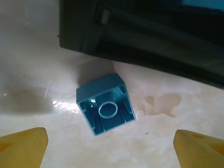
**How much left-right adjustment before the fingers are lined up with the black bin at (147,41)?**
It comes to 1.6 cm to the right.

